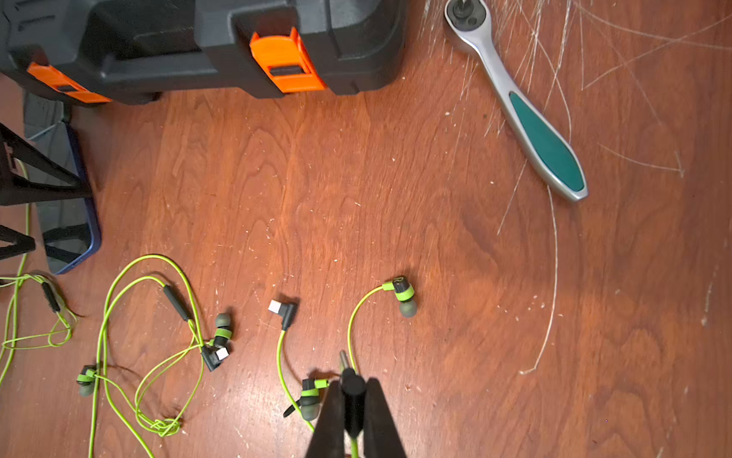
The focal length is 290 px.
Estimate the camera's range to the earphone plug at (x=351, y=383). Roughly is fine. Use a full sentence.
From the viewpoint of this photo, the earphone plug at (x=351, y=383) is 0.09 meters away.
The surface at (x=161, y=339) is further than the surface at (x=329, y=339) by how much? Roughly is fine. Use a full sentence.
Compared with the surface at (x=329, y=339), the surface at (x=161, y=339) is farther from the lens by 0.04 meters.
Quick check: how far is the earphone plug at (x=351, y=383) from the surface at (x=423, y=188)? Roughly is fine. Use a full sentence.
The distance of the earphone plug at (x=351, y=383) from the surface at (x=423, y=188) is about 0.14 meters.
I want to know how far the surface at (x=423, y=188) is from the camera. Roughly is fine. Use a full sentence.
Measured from the camera, the surface at (x=423, y=188) is 0.20 meters away.
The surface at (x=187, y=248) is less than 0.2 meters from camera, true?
No
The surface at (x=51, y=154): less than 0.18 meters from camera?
No
